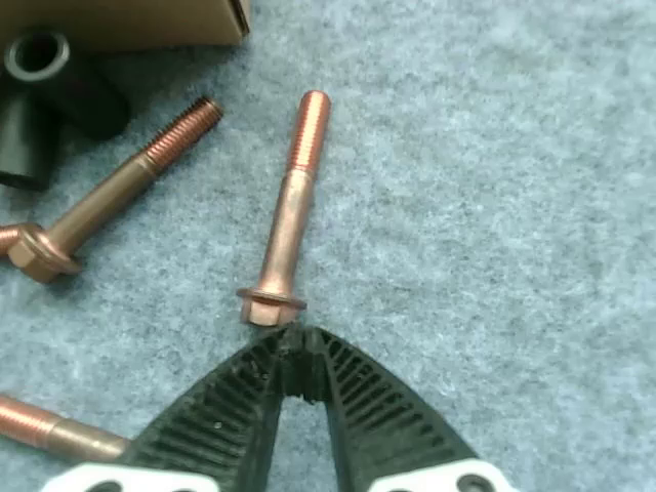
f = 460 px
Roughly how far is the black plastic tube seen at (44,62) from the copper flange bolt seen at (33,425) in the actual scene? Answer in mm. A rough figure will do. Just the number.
102

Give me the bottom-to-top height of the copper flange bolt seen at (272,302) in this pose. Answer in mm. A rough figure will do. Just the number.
15

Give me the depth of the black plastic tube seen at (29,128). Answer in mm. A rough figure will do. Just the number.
139

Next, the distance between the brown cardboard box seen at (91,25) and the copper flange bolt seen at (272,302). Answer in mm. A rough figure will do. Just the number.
99

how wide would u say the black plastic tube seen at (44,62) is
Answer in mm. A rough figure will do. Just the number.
16

